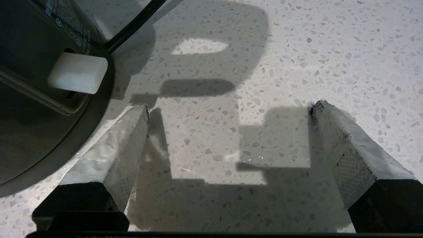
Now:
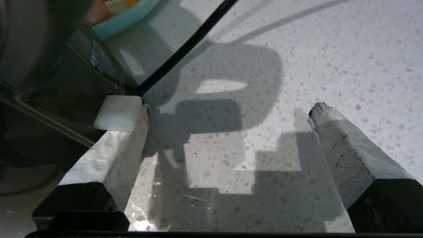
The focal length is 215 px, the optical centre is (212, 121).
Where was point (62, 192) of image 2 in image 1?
on the gripper
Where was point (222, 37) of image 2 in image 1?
out of view
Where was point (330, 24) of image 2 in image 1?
out of view
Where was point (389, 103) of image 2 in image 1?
[337, 32]
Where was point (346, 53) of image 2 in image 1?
out of view
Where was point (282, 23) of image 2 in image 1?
out of view
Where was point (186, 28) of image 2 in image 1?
out of view
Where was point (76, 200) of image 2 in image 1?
on the gripper
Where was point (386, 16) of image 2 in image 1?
out of view
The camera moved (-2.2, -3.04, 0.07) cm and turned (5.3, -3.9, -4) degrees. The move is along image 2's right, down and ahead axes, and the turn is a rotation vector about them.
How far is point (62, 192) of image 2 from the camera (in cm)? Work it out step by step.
Match in image 1: it moves with the camera, so can't triangulate
Estimated depth ~ 7.1 cm
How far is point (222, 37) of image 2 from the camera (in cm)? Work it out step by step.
Match in image 1: out of view, so can't triangulate
Estimated depth ~ 20.4 cm
